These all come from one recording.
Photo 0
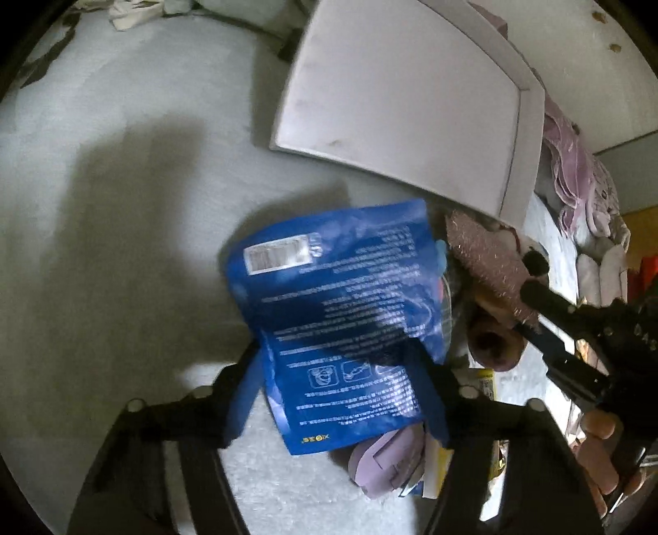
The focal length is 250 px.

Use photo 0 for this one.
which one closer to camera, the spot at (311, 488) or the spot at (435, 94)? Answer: spot at (311, 488)
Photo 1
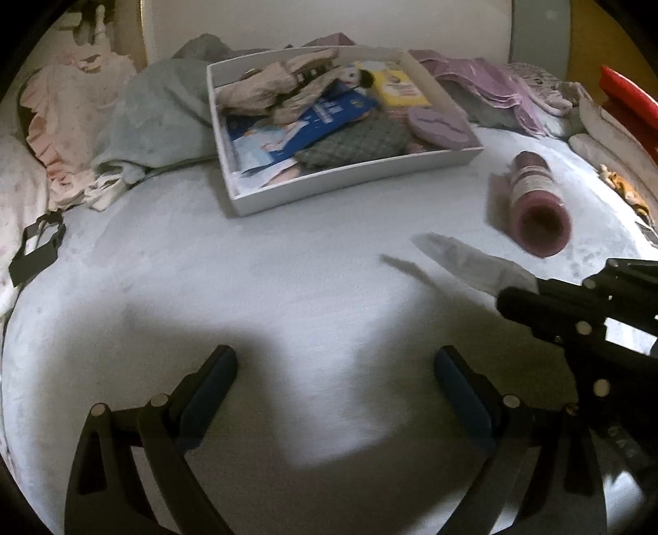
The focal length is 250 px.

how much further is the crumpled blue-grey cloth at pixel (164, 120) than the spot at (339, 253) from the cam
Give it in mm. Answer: 49
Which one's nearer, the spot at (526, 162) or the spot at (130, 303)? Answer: spot at (130, 303)
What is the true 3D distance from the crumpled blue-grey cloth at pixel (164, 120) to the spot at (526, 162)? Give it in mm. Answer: 397
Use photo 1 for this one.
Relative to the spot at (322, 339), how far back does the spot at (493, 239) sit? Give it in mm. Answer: 45
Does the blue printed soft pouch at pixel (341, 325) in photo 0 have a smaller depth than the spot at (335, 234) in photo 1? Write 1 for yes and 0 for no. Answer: 1
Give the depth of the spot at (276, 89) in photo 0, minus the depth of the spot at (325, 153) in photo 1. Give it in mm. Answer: -35
